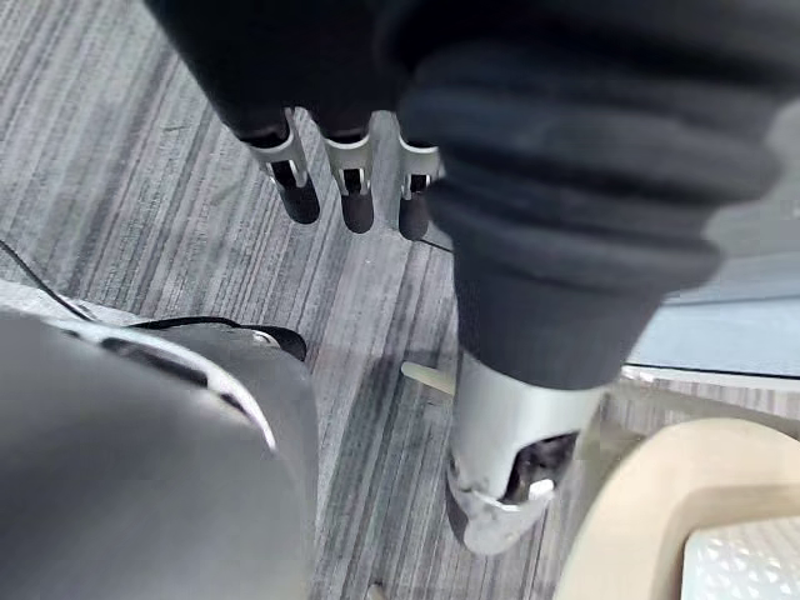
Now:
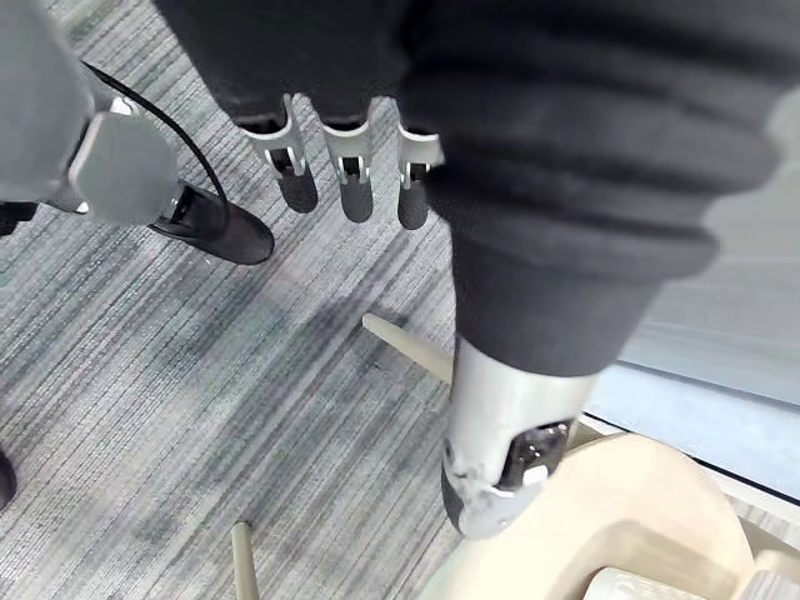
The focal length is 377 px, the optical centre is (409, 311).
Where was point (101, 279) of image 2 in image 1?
hidden
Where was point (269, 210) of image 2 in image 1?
[286, 314]
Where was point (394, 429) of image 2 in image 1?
hidden
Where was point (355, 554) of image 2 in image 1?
[479, 571]
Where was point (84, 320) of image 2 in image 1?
hidden
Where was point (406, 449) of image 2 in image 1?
hidden
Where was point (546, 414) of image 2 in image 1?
on the gripper
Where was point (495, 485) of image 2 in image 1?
on the gripper
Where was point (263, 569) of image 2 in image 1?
out of view
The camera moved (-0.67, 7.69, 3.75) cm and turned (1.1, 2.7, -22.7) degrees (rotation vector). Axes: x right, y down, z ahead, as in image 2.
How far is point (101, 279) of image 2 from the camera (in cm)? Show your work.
Match in image 1: hidden, so can't triangulate
Depth ~ 48.1 cm
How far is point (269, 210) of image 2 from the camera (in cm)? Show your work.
Match in image 1: (286, 314)
Lens distortion: small
With the camera's turn undone = (286, 314) rotated by (-1.1, -2.7, 22.7) degrees = (274, 269)
Shift in y = 269 - 210 = 59 px
Pixels from centre = 269 - 311 = -42 px
Depth = (focal length * move down - pixels from centre * move ahead) / shift = (377 * 7.69 - (-42) * 3.75) / 59 = (2899.13 - (-157.5)) / 59 = 3056.63 / 59 = 51.8 cm
